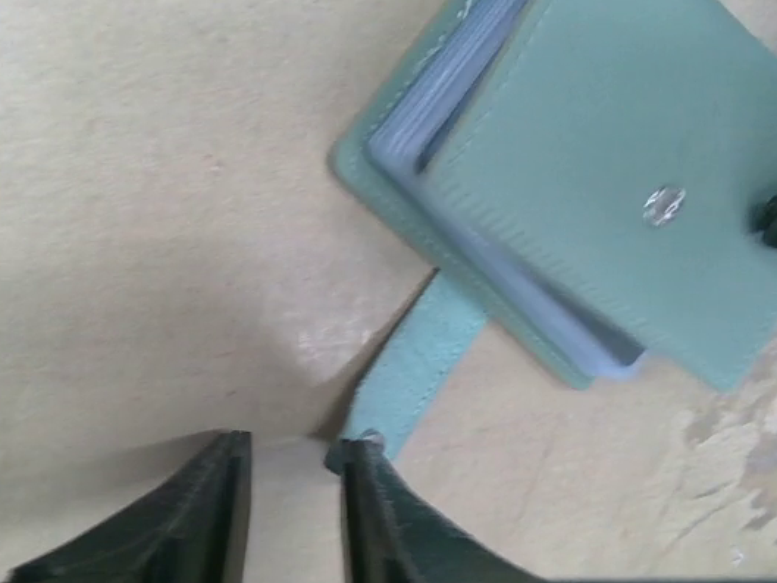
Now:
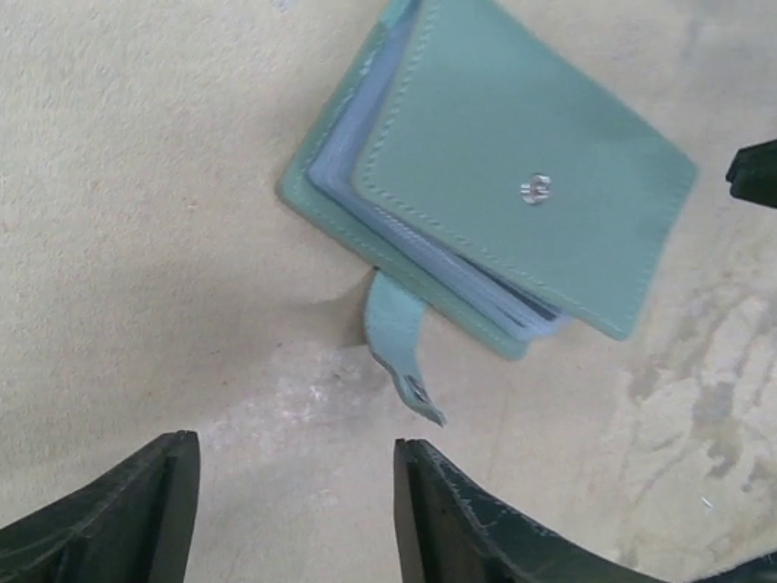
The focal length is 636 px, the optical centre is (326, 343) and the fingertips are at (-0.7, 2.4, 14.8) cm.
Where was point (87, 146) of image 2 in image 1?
[84, 69]
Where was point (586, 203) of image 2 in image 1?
[721, 227]
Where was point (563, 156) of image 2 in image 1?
[705, 161]
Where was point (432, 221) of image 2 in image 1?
[523, 237]
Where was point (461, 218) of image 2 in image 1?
[565, 229]
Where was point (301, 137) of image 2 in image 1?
[369, 93]
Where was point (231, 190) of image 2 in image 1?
[269, 151]
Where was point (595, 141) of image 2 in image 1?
[750, 141]
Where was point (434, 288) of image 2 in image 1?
[503, 302]
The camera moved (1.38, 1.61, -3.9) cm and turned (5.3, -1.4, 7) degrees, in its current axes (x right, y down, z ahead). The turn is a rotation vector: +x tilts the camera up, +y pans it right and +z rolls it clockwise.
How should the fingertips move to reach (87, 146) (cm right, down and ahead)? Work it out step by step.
Same point in image 1: (84, 69)
Lens distortion: small
Without the rotation = (84, 69) rotated by (-5.3, 1.4, -7) degrees = (82, 167)
Shift in y = 167 − 146 = 21 px
Pixels from centre = 167 − 343 = -176 px
Depth = (focal length × move down − pixels from centre × move ahead) / shift = (636 × 1.61 − (-176) × (-3.9)) / 21 = (1023.96 − 686.4) / 21 = 337.56 / 21 = 16.1 cm
Right of the camera = (x − centre x) × depth / focal length = (87 − 326) × 16.1 / 636 = -6.1 cm
Down from the camera = (y − centre y) × depth / focal length = (146 − 343) × 16.1 / 636 = -5.0 cm
Offset = (right, down, depth) − fingertips = (-6.1, -5.0, 16.1) − (-0.7, 2.4, 14.8) = (-5.4, -7.4, 1.3) cm
Is that point where the fingertips would close? no
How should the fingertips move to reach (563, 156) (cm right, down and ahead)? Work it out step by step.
Same point in image 1: (705, 161)
Lens distortion: small
Without the rotation = (705, 161) rotated by (-5.3, 1.4, -7) degrees = (695, 176)
Shift in x = 695 − 563 = 132 px
Pixels from centre = 695 − 326 = 369 px
Depth = (focal length × move right − pixels from centre × move ahead) / shift = (636 × 1.38 − 369 × (-3.9)) / 132 = (877.68 − (-1439.1)) / 132 = 2316.78 / 132 = 17.6 cm
Right of the camera = (x − centre x) × depth / focal length = (563 − 326) × 17.6 / 636 = 6.6 cm
Down from the camera = (y − centre y) × depth / focal length = (156 − 343) × 17.6 / 636 = -5.2 cm
Offset = (right, down, depth) − fingertips = (6.6, -5.2, 17.6) − (-0.7, 2.4, 14.8) = (7.3, -7.6, 2.8) cm
Is that point where the fingertips would close? no
